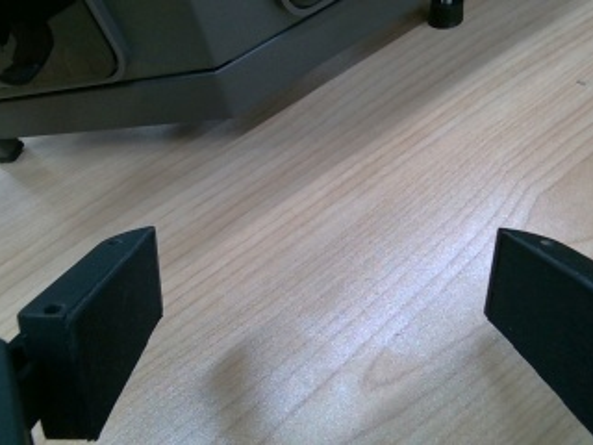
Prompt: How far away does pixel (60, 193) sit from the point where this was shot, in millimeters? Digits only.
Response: 232

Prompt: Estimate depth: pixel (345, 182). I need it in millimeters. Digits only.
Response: 200

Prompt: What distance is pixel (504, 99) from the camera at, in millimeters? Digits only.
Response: 215

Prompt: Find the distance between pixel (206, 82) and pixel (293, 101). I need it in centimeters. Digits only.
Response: 7.1

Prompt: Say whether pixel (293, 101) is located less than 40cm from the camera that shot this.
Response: yep

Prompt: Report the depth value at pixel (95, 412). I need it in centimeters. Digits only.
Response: 7.1

